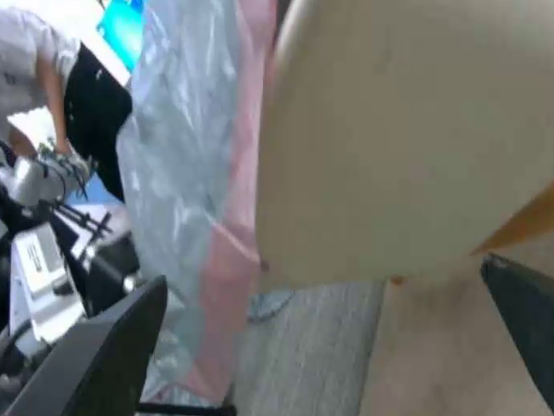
1. In the actual world, the spot at pixel [456, 368] is how far from the spot at pixel [394, 398] in inches? Roughly is fine. Digits only.
4
2. Need to know the nearer one: the spot at pixel [484, 363] or the spot at pixel [394, 398].
spot at pixel [484, 363]
3. So is the spot at pixel [456, 368] further from the camera than 10 inches, would you say? True or false?
true
4. Please tell me the depth of the spot at pixel [182, 411] as seen from the camera. Use inches. Roughly is fine. Digits only.
32
5. How far apart are the spot at pixel [390, 342] and the spot at pixel [272, 380] in real space, point to point in inches? Roughly is fine. Digits only.
11
